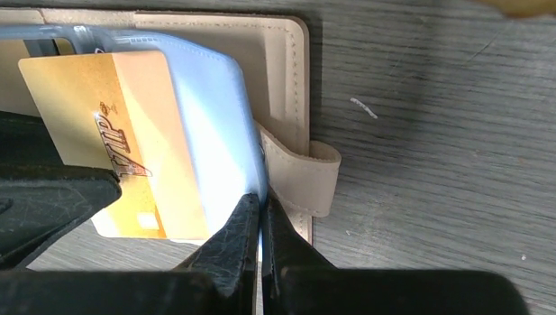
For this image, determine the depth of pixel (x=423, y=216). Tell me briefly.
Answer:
Looks like 13.0 cm.
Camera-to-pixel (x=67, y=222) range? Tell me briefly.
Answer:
The depth is 14.2 cm.
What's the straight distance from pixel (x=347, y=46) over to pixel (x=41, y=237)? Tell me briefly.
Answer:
Straight line: 12.5 cm.
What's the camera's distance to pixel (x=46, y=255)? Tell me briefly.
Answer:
About 26.0 cm from the camera.
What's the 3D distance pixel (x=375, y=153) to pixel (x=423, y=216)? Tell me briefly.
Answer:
Roughly 2.8 cm in a straight line.
